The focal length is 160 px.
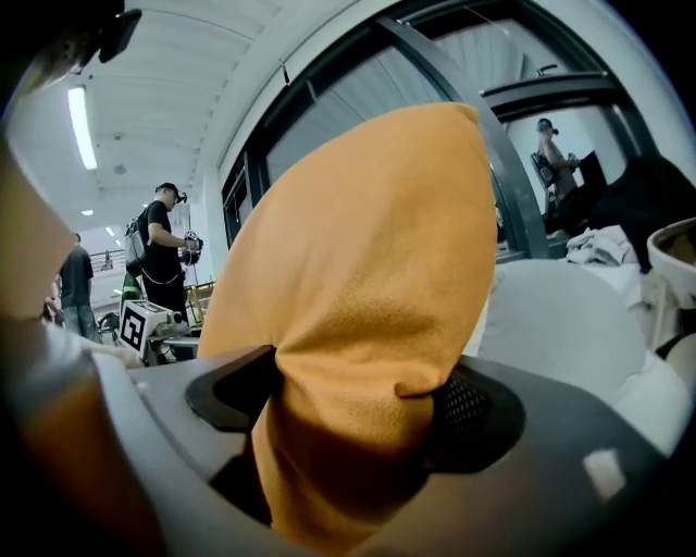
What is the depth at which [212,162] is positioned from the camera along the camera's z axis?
5.661 ft

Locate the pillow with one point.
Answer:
[369, 272]

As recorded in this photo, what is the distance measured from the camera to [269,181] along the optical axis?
1486 mm

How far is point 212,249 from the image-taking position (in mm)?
1764

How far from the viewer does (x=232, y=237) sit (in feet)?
6.32

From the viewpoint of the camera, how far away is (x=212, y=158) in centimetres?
166.1

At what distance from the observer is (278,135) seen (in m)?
1.34

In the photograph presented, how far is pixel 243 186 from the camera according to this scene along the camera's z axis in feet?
5.13

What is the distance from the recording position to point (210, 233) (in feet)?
5.72
